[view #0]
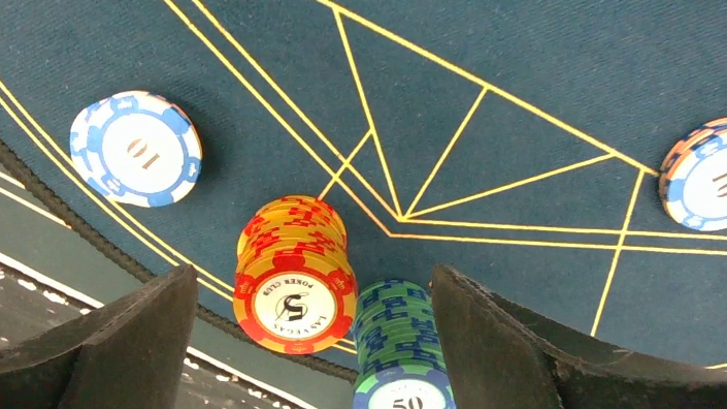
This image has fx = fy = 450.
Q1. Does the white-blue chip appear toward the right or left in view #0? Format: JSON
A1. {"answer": "left"}

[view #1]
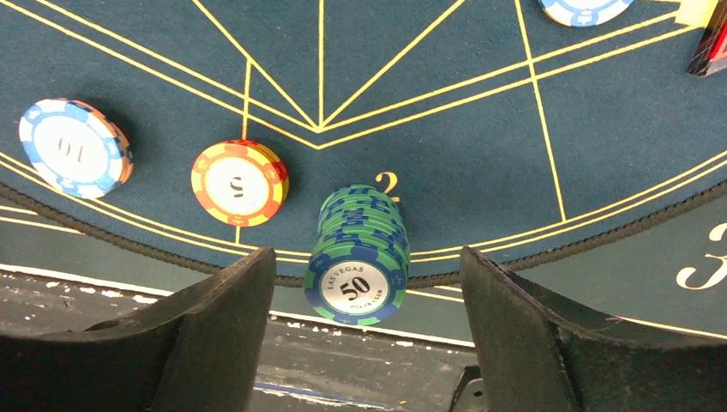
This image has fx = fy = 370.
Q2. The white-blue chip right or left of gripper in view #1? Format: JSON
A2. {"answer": "left"}

